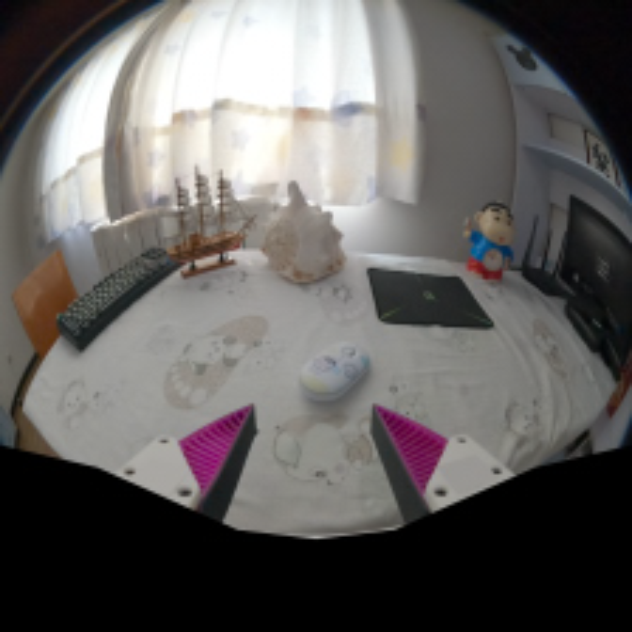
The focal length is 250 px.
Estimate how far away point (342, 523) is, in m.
0.15
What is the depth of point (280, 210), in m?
0.50
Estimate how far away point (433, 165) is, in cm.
65.3
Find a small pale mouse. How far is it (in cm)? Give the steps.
Pixel: (331, 373)
Edge pixels: (318, 356), (350, 388)
Size in pixels = sqrt((350 - 318)**2 + (388 - 356)**2) = 45 px
True size ~ 5.4 cm
Depth = focal length * true size / size in pixels = 250 * 5.4 / 45 = 30.0 cm
